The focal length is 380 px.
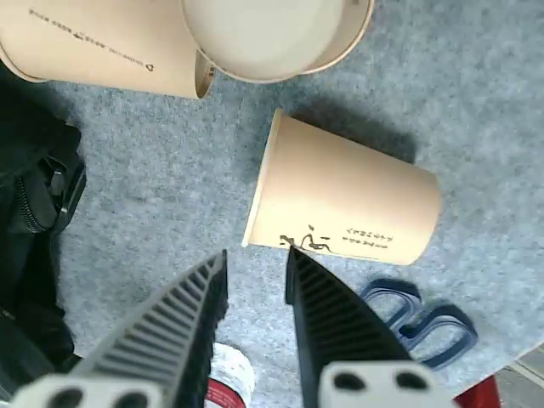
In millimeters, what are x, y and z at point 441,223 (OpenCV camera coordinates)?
(108, 11, 243)

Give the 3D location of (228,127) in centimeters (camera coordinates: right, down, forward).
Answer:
(-2.7, -4.9, 24.4)

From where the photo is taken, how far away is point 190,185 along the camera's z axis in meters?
0.271

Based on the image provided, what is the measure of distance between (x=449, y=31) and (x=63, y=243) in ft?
1.054

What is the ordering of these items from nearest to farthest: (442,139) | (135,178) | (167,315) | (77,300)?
(167,315) < (442,139) < (135,178) < (77,300)

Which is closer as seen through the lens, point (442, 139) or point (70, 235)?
point (442, 139)

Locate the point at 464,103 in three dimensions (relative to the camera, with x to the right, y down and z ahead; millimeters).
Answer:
(104, -55, 207)

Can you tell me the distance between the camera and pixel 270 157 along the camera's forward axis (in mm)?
169

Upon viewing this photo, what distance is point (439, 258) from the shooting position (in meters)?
0.257

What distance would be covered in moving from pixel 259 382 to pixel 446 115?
0.285 m

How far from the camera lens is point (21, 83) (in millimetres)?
261

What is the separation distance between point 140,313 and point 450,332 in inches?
10.19

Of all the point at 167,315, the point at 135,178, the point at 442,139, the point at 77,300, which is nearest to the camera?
the point at 167,315

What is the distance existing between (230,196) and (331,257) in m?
0.084

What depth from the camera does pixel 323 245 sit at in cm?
18.9

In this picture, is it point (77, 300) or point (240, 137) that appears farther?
point (77, 300)

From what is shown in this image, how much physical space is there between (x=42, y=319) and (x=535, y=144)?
369 millimetres

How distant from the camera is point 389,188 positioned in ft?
0.614

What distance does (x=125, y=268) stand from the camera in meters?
0.325

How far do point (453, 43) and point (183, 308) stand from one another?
184mm

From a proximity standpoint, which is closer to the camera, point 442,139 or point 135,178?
point 442,139

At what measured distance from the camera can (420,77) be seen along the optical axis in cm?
20.5

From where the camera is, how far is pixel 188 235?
0.293 m
